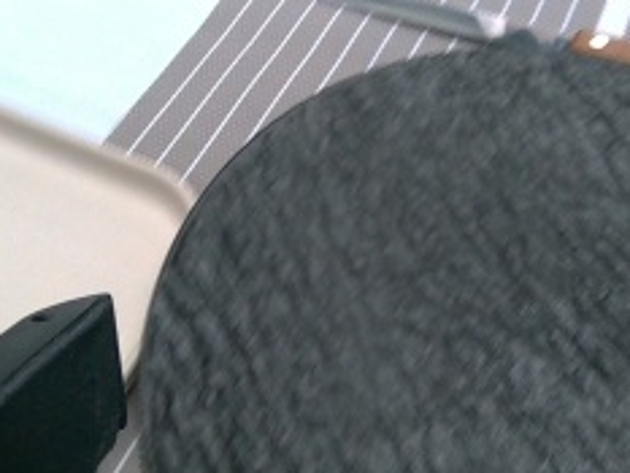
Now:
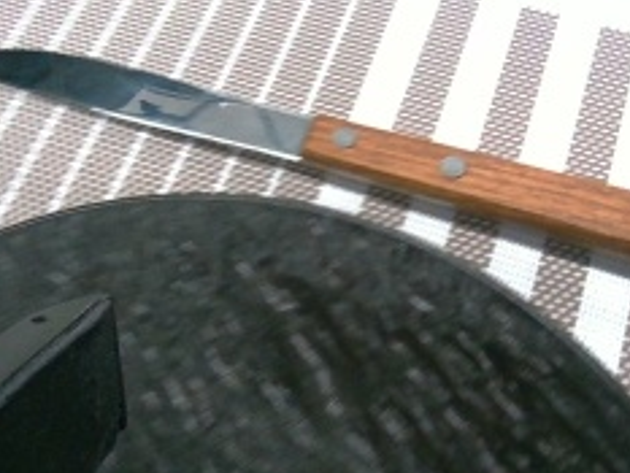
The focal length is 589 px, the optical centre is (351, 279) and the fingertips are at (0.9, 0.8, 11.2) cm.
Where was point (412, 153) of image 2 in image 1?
out of view
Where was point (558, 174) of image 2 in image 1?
out of view
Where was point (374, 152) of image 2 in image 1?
[619, 52]
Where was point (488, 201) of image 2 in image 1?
out of view
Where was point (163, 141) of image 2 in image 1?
[469, 43]
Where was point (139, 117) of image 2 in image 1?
[450, 29]
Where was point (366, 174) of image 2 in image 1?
[615, 63]
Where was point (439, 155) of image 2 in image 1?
out of view
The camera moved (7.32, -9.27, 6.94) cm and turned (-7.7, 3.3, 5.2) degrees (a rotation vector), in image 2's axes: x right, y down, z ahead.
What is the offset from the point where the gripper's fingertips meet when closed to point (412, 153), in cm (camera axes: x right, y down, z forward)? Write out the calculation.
Same point in image 1: out of view, so can't triangulate
Estimated depth ≈ 13.9 cm
Right of the camera = (x - centre x) · depth / focal length = (412 - 351) · 13.9 / 589 = 1.4 cm
Down from the camera = (y - centre y) · depth / focal length = (153 - 279) · 13.9 / 589 = -3.0 cm
From the fingertips = (right, down, depth) - fingertips = (1.4, -3.0, 13.9) - (0.9, 0.8, 11.2) = (0.5, -3.8, 2.7) cm
Would the fingertips close on that exact spot? no
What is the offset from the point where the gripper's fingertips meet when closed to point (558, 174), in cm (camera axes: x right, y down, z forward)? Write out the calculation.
Same point in image 1: out of view, so can't triangulate
Estimated depth ≈ 13.5 cm
Right of the camera = (x - centre x) · depth / focal length = (558 - 351) · 13.5 / 589 = 4.7 cm
Down from the camera = (y - centre y) · depth / focal length = (174 - 279) · 13.5 / 589 = -2.4 cm
From the fingertips = (right, down, depth) - fingertips = (4.7, -2.4, 13.5) - (0.9, 0.8, 11.2) = (3.8, -3.2, 2.3) cm
Would the fingertips close on that exact spot? no
